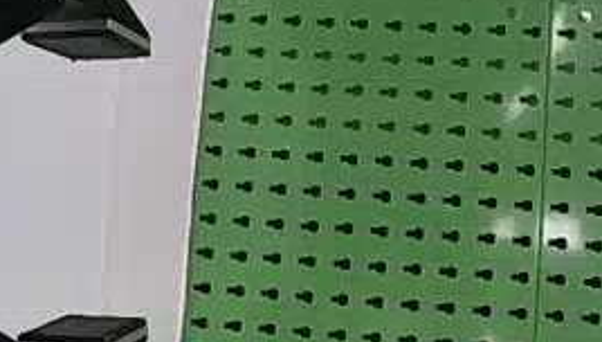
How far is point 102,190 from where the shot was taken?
0.545 meters

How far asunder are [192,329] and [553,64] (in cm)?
58.8

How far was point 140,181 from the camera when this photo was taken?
590mm

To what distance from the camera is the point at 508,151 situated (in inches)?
23.53

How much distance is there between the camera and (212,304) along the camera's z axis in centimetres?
64.9

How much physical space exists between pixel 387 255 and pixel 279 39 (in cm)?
32.2

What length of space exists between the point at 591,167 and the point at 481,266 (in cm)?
19.0

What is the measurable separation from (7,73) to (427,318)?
0.514m

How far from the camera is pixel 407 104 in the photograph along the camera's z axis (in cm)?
62.8

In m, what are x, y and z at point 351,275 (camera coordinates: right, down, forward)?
(0.067, 0.135, 0.618)

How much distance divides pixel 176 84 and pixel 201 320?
0.310 metres

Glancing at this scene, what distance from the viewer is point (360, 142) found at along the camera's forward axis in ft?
2.076

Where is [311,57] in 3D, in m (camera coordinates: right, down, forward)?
(0.016, -0.152, 0.657)

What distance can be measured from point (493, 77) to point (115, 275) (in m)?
0.516

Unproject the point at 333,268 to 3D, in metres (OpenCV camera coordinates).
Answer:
(0.044, 0.126, 0.623)

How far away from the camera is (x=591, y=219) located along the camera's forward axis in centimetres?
57.0

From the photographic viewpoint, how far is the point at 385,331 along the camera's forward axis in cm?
60.4

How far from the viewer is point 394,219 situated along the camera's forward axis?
61.5 centimetres
